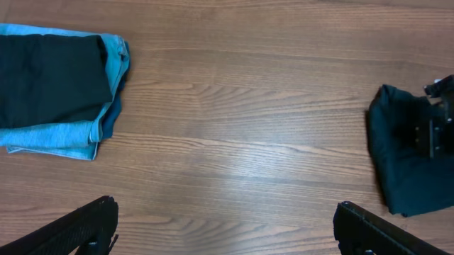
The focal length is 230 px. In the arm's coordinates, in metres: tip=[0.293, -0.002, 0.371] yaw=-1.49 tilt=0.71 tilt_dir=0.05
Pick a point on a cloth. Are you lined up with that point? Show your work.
Cloth: pixel (68, 140)
Where the gripper would land if it went straight down: (221, 191)
Gap right in the picture ≈ -0.284 m
Gap up in the picture ≈ 0.087 m
Picture right, in the arm's axes = (cos(yaw), sin(yaw)) = (cos(-1.49), sin(-1.49)) = (0.081, -0.997)
Picture up, in the arm's axes = (-sin(yaw), cos(yaw)) = (0.997, 0.081)
Move = gap right · picture right + gap up · picture up = -0.284 · (0.081, -0.997) + 0.087 · (0.997, 0.081) = (0.064, 0.290) m
Target = tip + move = (0.293, -0.002) + (0.064, 0.290) = (0.357, 0.288) m
Distance to move = √(0.064² + 0.290²) = 0.297 m
Lined up (within 0.02 m)? 0.297 ≥ 0.02, so no
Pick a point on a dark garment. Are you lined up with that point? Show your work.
Dark garment: pixel (55, 91)
Where the gripper would land if it went straight down: (221, 191)
Gap right in the picture ≈ -0.292 m
Gap up in the picture ≈ 0.166 m
Picture right, in the arm's axes = (cos(yaw), sin(yaw)) = (cos(-1.49), sin(-1.49)) = (0.081, -0.997)
Picture up, in the arm's axes = (-sin(yaw), cos(yaw)) = (0.997, 0.081)
Move = gap right · picture right + gap up · picture up = -0.292 · (0.081, -0.997) + 0.166 · (0.997, 0.081) = (0.142, 0.305) m
Target = tip + move = (0.293, -0.002) + (0.142, 0.305) = (0.435, 0.303) m
Distance to move = √(0.142² + 0.305²) = 0.336 m
Lined up (within 0.02 m)? 0.336 ≥ 0.02, so no
